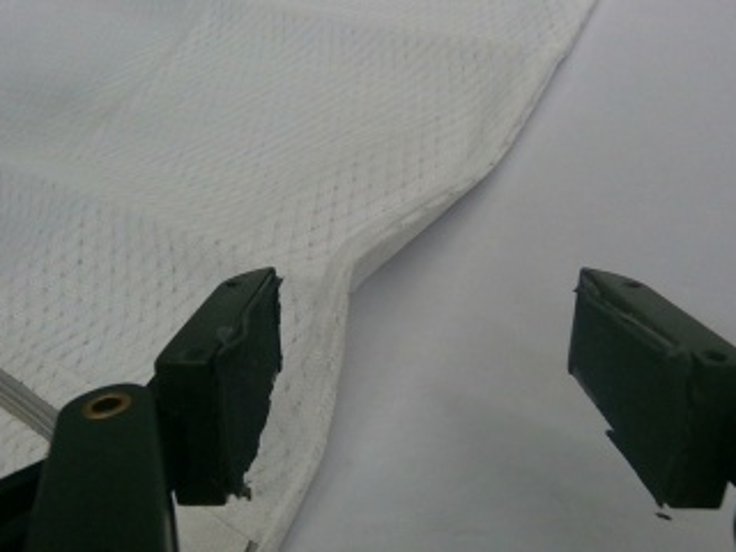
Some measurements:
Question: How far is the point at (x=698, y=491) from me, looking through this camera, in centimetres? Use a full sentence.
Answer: The distance between the lens and the point at (x=698, y=491) is 7.1 cm.

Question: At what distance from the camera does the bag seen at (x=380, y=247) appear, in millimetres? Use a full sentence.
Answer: The distance between the lens and the bag seen at (x=380, y=247) is 177 mm.

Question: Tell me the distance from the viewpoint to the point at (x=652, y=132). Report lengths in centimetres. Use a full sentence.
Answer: The range from the camera to the point at (x=652, y=132) is 19.7 cm.

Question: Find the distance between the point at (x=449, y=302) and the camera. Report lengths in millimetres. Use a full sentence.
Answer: The estimated depth of the point at (x=449, y=302) from the camera is 170 mm.

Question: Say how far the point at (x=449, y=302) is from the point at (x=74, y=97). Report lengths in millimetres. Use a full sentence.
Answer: The vector from the point at (x=449, y=302) to the point at (x=74, y=97) has a length of 232 mm.

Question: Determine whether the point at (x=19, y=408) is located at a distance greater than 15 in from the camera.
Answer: No.

